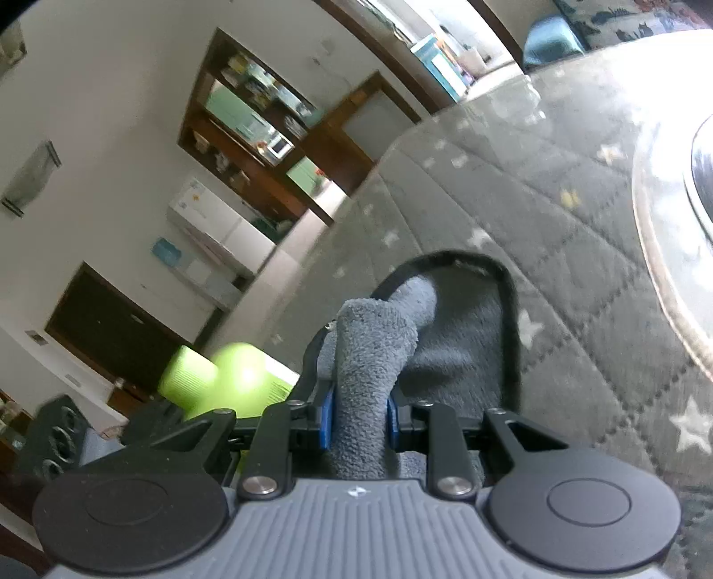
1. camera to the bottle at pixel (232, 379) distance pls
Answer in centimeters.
The bottle at pixel (232, 379) sits about 14.9 centimetres away.
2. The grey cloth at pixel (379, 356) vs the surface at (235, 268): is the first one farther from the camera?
No.
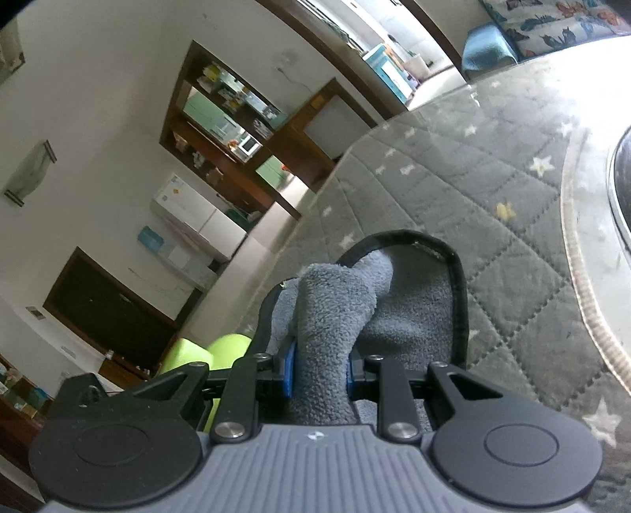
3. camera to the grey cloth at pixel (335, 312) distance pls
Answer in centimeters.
The grey cloth at pixel (335, 312) sits about 12.2 centimetres away.
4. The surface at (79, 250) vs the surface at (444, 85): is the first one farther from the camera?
Yes.
